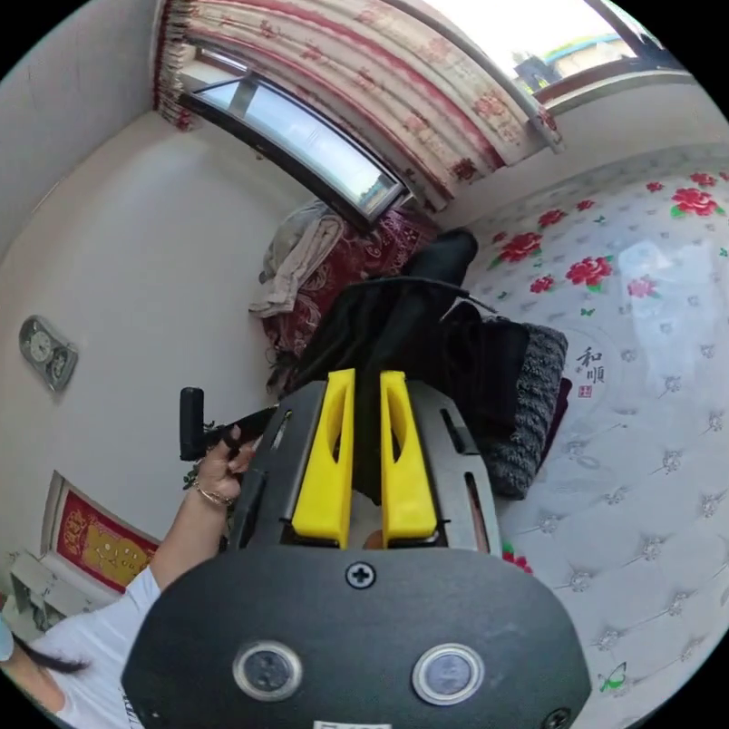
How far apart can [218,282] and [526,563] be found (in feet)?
5.193

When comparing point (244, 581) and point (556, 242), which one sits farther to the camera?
point (556, 242)

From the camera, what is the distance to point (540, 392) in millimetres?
324

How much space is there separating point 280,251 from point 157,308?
69.9cm

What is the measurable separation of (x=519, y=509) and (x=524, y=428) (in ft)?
0.723

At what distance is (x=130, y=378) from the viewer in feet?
3.079

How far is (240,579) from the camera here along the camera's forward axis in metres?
0.038

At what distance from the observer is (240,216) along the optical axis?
1.198 metres

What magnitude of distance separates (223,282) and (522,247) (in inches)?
55.92

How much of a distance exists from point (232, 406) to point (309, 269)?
2.748ft

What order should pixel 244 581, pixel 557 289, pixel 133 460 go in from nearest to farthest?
pixel 244 581
pixel 557 289
pixel 133 460

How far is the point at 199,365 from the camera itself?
1.166 meters

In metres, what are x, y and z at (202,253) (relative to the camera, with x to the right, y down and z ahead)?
(-0.843, -0.599, 1.116)

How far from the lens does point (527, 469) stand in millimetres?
285

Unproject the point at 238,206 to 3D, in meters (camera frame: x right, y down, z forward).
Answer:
(-0.690, -0.900, 1.179)

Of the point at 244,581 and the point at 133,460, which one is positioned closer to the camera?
the point at 244,581

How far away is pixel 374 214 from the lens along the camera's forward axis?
46.29 inches

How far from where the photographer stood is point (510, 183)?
93.3 centimetres

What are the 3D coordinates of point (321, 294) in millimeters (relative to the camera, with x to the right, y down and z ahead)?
(-195, -322, 1135)

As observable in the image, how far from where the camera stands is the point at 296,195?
135.4 cm

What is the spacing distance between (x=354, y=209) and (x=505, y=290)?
78.9cm

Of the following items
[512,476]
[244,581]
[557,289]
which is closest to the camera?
[244,581]
